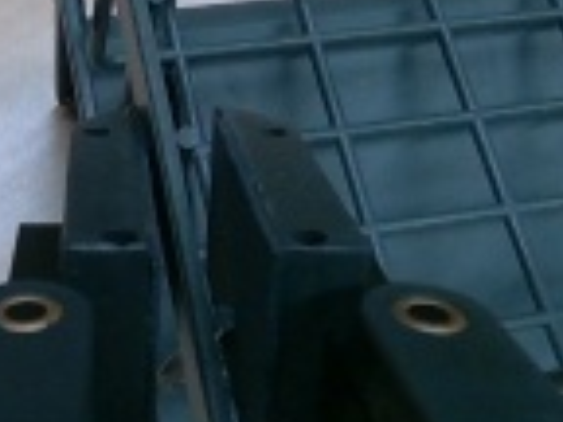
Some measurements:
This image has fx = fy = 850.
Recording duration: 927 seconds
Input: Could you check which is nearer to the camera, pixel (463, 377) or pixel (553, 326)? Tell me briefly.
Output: I'd say pixel (463, 377).
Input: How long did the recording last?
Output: 927 seconds
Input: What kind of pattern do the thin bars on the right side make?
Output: They cross each other to form a grid of roughly square openings.
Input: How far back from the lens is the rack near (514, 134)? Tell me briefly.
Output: 21.6cm from the camera.
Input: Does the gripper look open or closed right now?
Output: The jaws look slightly open, with a narrow gap between them and a thin bar in that gap.
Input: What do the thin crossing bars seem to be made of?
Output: Metal wire, possibly coated
